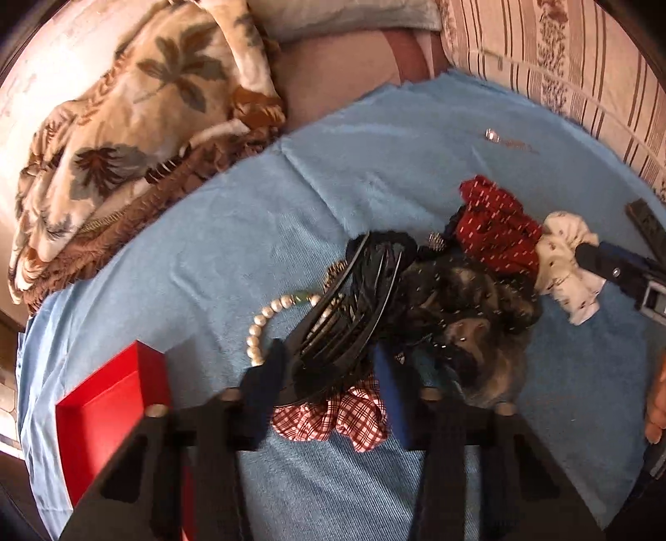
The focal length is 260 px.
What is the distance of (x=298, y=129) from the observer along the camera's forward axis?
1.240ft

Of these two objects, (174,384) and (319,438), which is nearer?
(319,438)

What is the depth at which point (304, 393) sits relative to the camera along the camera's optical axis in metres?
0.116

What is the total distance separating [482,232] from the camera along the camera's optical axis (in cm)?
12.8

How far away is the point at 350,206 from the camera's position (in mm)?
235

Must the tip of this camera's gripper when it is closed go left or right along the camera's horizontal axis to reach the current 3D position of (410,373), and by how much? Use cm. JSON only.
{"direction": "right", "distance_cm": 2.9}

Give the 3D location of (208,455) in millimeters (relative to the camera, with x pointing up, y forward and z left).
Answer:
(-44, 47, 31)

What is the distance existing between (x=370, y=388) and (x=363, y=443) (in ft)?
0.101

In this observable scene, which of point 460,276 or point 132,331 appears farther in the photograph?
point 132,331

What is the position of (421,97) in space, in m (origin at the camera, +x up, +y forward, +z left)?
(0.314, 0.339, -0.156)

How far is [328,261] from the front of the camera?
209mm

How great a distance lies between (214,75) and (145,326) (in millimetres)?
348

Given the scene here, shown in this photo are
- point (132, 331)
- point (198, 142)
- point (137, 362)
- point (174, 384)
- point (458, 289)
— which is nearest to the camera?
point (458, 289)

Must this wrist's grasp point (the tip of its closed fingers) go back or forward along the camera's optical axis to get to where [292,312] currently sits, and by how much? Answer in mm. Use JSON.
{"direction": "forward", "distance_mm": 62}

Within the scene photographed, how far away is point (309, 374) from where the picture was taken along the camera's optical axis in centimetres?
11.9

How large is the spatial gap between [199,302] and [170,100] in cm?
28.4

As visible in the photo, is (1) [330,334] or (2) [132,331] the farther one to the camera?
(2) [132,331]

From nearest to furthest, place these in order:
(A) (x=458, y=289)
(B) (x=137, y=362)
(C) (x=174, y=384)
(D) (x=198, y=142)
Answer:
(A) (x=458, y=289), (B) (x=137, y=362), (C) (x=174, y=384), (D) (x=198, y=142)

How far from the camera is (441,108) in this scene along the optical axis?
0.306m

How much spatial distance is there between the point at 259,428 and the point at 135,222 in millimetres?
417

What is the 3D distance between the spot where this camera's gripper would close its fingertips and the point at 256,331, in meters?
0.081

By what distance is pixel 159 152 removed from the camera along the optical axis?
0.903 feet

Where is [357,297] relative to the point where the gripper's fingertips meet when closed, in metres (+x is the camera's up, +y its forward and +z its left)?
(0.026, -0.006, -0.013)

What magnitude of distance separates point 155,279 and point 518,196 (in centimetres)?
41.1

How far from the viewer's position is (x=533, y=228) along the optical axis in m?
0.139

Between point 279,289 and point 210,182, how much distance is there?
9.98 inches

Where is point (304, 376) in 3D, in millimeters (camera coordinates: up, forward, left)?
(-48, 119, 13)
